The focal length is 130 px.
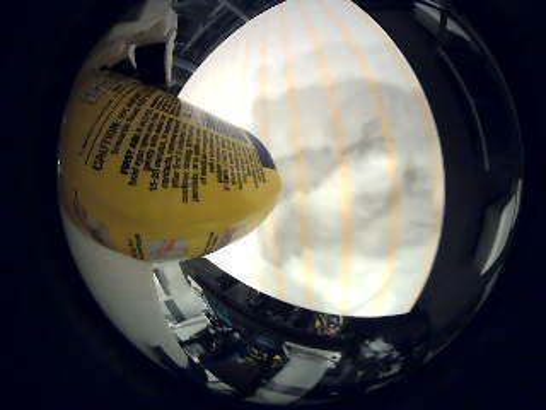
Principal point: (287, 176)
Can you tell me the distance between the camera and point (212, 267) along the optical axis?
1.40m

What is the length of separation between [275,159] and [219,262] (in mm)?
357

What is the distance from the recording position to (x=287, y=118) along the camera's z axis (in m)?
0.21

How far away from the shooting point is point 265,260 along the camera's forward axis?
0.22 m

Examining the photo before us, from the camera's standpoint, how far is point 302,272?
7.23 inches

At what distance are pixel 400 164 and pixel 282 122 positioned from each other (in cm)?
19.3

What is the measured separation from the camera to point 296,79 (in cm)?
21.2

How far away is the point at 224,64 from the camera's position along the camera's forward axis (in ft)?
1.19

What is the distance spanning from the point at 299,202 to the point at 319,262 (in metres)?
0.10

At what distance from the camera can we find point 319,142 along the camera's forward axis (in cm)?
18.7

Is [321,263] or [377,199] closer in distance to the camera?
[377,199]

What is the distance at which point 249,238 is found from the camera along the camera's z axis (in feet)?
0.79

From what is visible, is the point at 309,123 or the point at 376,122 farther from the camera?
the point at 309,123

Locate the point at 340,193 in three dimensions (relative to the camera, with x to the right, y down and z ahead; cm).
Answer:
(6.8, 3.4, 16.9)

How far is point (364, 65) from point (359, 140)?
13.4 centimetres

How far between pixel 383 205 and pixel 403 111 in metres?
0.13

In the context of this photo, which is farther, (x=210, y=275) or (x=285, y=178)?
(x=210, y=275)

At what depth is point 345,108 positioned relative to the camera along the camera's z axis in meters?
0.17

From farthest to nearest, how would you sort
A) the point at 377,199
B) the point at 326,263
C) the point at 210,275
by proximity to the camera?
the point at 210,275 → the point at 326,263 → the point at 377,199

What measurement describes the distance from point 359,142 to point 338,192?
73mm

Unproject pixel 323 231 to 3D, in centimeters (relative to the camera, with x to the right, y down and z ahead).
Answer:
(4.8, 9.1, 17.6)

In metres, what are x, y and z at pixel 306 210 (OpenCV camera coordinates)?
(0.023, 0.063, 0.190)

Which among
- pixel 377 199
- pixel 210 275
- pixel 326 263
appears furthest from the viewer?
pixel 210 275
